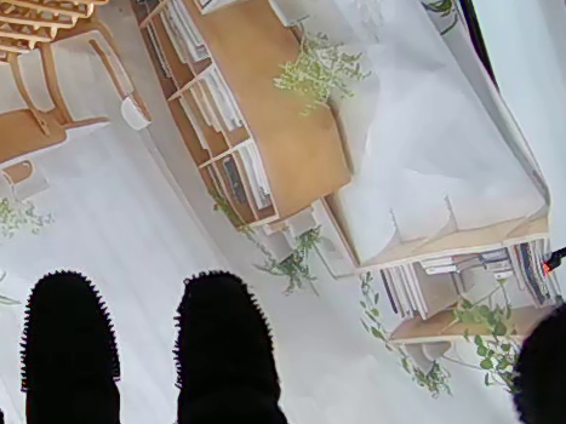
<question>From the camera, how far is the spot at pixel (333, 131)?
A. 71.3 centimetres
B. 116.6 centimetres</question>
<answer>B</answer>
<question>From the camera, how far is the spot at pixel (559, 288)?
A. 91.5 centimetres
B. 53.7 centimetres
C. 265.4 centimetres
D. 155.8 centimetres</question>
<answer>D</answer>
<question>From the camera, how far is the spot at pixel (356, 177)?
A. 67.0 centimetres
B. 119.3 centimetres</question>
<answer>B</answer>
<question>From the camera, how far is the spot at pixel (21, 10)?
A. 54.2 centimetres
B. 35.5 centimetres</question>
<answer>B</answer>
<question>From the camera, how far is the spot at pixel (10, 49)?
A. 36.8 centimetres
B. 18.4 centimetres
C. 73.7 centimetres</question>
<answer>A</answer>
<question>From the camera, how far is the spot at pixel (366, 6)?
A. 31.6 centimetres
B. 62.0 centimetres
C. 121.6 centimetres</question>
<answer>C</answer>
